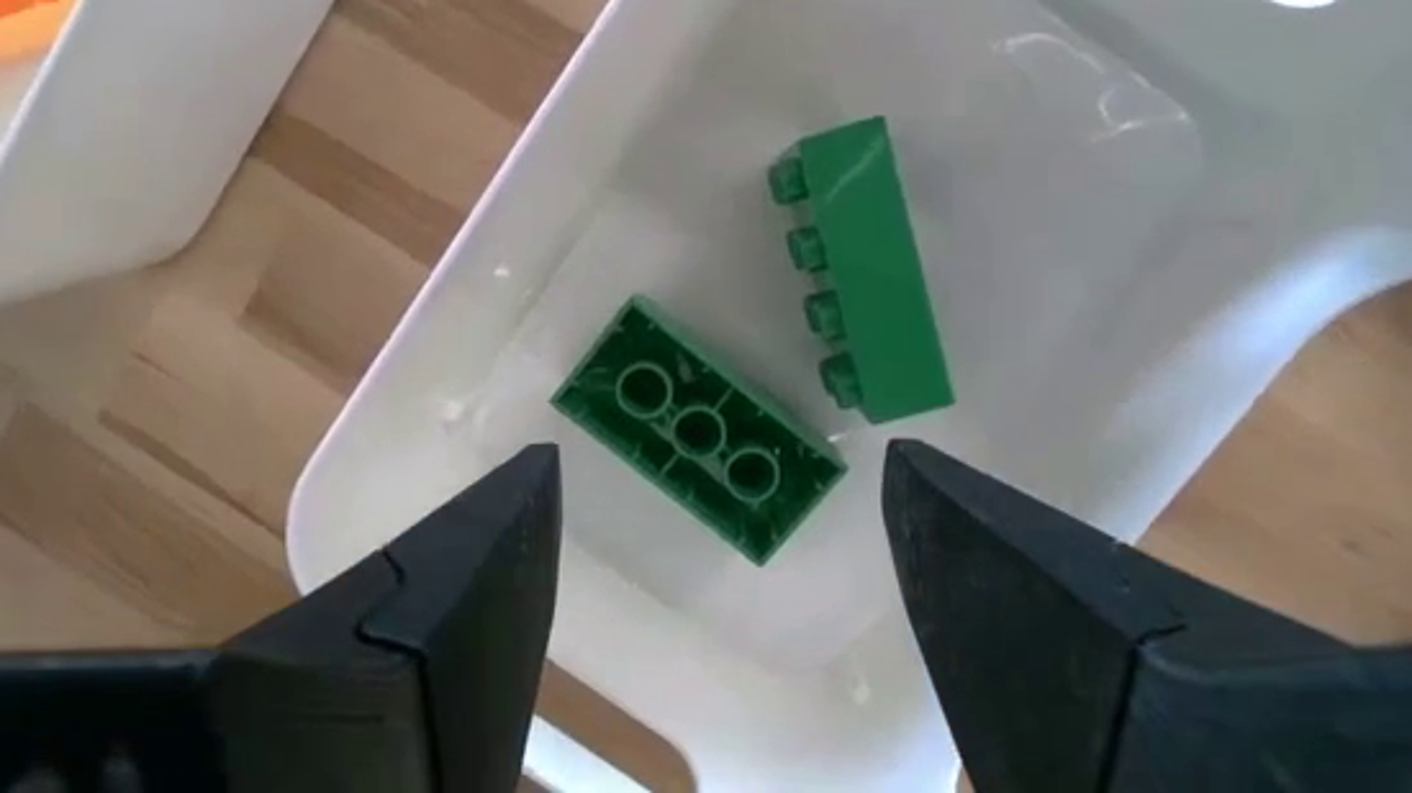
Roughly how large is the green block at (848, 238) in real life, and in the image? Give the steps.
Actual size: about 6.5 cm
Opposite edges: (821, 134), (895, 417)
Size in the image = sqrt((895 - 821)^2 + (417 - 134)^2) = 293 px
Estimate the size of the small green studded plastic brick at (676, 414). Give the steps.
Actual size: about 6.6 cm
Opposite edges: (594, 347), (803, 517)
Size in the image = sqrt((803 - 594)^2 + (517 - 347)^2) = 269 px
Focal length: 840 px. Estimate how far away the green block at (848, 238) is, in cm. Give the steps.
Distance from the camera = focal length * actual size / size in the image = 840 * 6.5 / 293 = 18.6 cm
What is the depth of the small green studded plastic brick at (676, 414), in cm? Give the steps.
Distance from the camera = focal length * actual size / size in the image = 840 * 6.6 / 269 = 20.6 cm
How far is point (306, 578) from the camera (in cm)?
15.0
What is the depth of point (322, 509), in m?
0.152
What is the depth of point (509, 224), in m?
0.156
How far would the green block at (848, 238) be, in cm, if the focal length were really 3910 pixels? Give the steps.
Distance from the camera = focal length * actual size / size in the image = 3910 * 6.5 / 293 = 86.7 cm
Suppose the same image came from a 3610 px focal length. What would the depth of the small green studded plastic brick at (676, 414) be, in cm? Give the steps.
Distance from the camera = focal length * actual size / size in the image = 3610 * 6.6 / 269 = 88.6 cm
